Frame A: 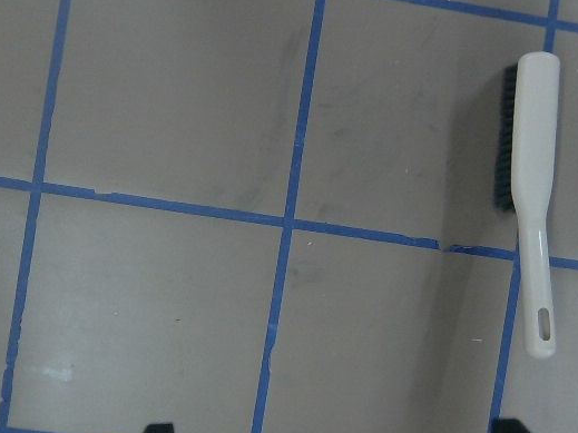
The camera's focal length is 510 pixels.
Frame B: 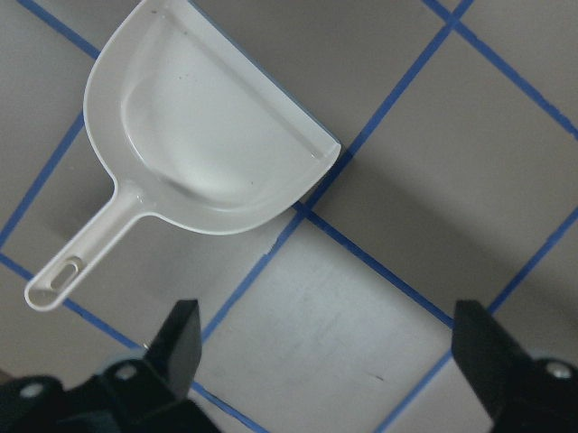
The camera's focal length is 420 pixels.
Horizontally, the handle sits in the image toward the left.
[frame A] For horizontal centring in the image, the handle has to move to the left.
